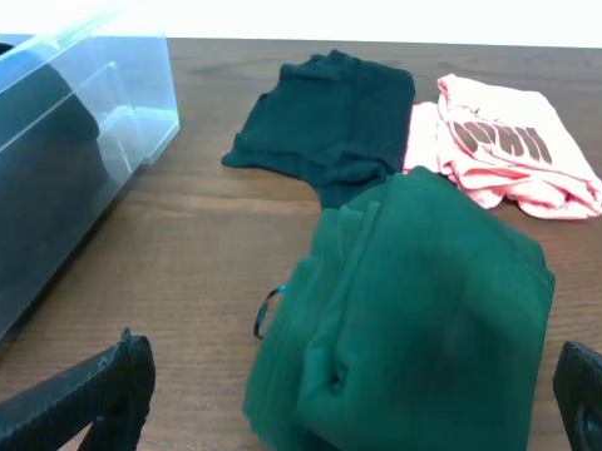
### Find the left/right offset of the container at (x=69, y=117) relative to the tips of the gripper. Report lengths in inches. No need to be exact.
Left by 7 inches.

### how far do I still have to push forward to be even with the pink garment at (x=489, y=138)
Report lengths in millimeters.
251 millimeters.

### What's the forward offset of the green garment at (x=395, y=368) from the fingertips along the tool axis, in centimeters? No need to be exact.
6 centimeters.

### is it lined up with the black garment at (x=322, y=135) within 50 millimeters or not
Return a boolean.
True

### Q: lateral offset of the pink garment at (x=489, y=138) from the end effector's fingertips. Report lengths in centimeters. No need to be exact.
Right by 11 centimeters.

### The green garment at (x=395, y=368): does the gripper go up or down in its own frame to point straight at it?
Down.

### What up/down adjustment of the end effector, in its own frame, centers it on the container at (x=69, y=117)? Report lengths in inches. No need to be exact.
Up by 1 inch.

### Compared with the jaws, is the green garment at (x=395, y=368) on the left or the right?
Right.

